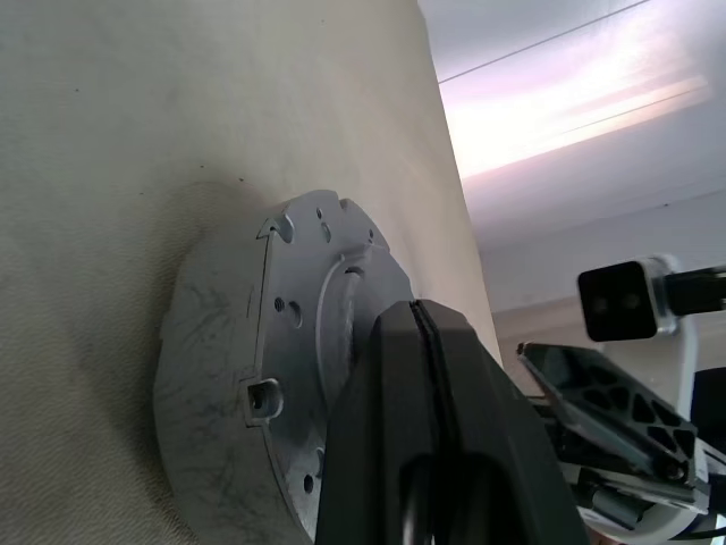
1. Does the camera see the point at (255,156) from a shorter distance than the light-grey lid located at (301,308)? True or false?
False
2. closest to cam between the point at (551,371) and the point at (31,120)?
point at (31,120)
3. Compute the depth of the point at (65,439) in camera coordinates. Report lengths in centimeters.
8.1
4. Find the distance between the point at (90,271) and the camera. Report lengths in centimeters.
9.0
